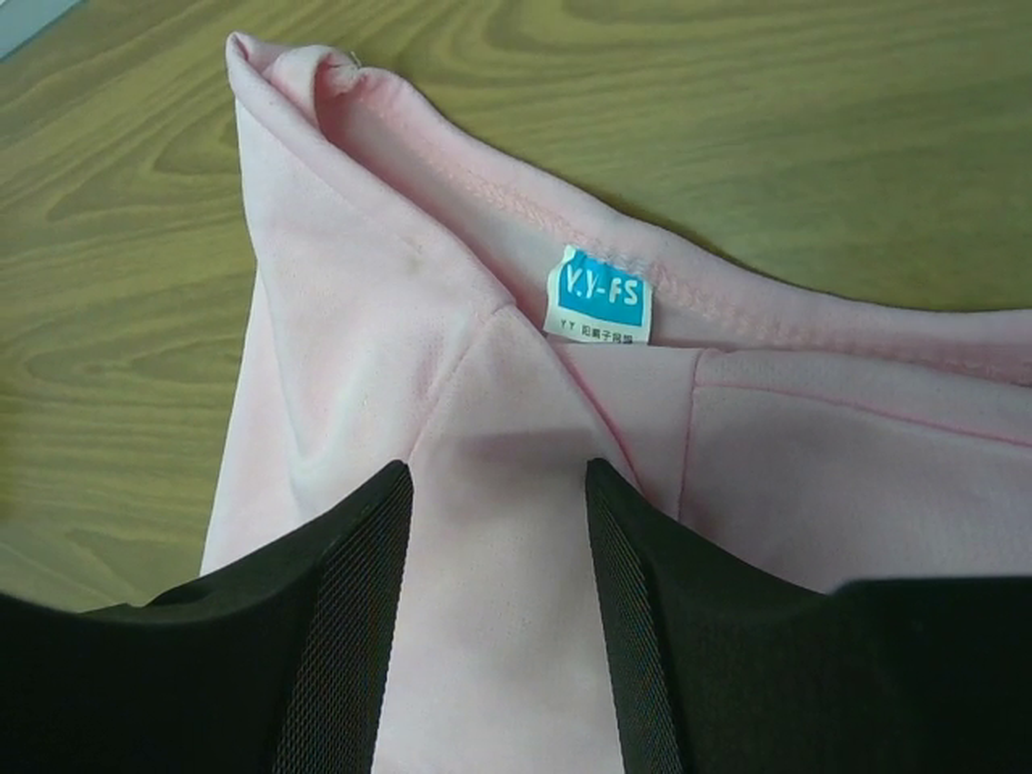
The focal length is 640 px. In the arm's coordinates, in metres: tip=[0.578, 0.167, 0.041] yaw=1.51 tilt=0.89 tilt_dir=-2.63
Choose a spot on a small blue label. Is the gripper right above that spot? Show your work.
Small blue label: at (600, 291)
Going straight down, the gripper lands at: (500, 472)
Error right in the picture ≈ 0.024 m
Error up in the picture ≈ 0.042 m
Picture right, in the arm's axes = (cos(yaw), sin(yaw)) = (cos(1.51), sin(1.51)) = (0.061, 0.998)
Picture up, in the arm's axes = (-sin(yaw), cos(yaw)) = (-0.998, 0.061)
Move = error right · picture right + error up · picture up = 0.024 · (0.061, 0.998) + 0.042 · (-0.998, 0.061) = (-0.040, 0.027) m
Goal = tip + move = (0.578, 0.167) + (-0.040, 0.027) = (0.538, 0.194) m
Distance to move = √((-0.040)² + 0.027²) = 0.048 m
Lined up (within 0.02 m)? 0.048 ≥ 0.02, so no
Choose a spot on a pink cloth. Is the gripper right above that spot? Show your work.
Pink cloth: at (840, 439)
Going straight down, the gripper lands at: (500, 472)
Error right in the picture ≈ 0.070 m
Error up in the picture ≈ 0.014 m
Picture right, in the arm's axes = (cos(yaw), sin(yaw)) = (cos(1.51), sin(1.51)) = (0.061, 0.998)
Picture up, in the arm's axes = (-sin(yaw), cos(yaw)) = (-0.998, 0.061)
Move = error right · picture right + error up · picture up = 0.070 · (0.061, 0.998) + 0.014 · (-0.998, 0.061) = (-0.010, 0.071) m
Goal = tip + move = (0.578, 0.167) + (-0.010, 0.071) = (0.568, 0.238) m
Distance to move = √((-0.010)² + 0.071²) = 0.072 m
Lined up (within 0.02 m)? 0.072 ≥ 0.02, so no
